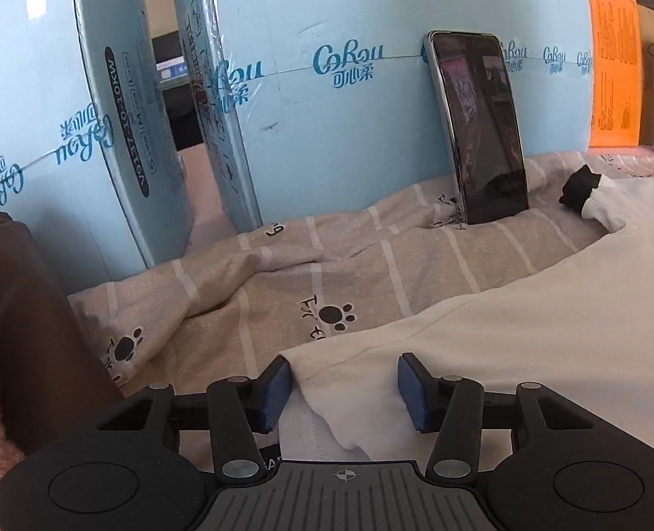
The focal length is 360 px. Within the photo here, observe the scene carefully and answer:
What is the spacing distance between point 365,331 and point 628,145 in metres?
0.623

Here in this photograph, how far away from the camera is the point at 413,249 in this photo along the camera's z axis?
220 millimetres

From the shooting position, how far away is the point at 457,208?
0.260 metres

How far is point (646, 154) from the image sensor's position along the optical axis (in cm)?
40.9

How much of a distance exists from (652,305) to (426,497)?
19.2 centimetres

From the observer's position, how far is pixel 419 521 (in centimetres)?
4.3

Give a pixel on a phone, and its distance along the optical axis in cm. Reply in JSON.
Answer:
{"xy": [483, 127], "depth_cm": 24.3}

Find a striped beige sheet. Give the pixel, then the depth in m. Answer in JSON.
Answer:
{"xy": [346, 261], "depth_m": 0.210}

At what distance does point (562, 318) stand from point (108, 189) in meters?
0.277

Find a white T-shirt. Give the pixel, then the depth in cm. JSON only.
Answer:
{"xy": [563, 329], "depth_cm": 15.1}

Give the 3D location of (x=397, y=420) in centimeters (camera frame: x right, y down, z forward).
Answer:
(2.7, 6.0, 13.0)

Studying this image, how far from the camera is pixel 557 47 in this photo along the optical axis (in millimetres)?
282

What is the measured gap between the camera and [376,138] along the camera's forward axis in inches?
9.55

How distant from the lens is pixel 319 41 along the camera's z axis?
197 millimetres

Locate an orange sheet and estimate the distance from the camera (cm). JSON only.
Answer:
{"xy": [614, 74], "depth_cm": 37.8}

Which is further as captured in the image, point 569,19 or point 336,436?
point 569,19

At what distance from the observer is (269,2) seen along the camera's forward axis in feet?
0.565

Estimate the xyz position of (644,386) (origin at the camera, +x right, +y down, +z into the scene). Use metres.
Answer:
(0.137, 0.052, 0.105)

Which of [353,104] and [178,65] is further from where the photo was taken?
[178,65]

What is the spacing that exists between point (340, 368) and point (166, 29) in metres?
3.842
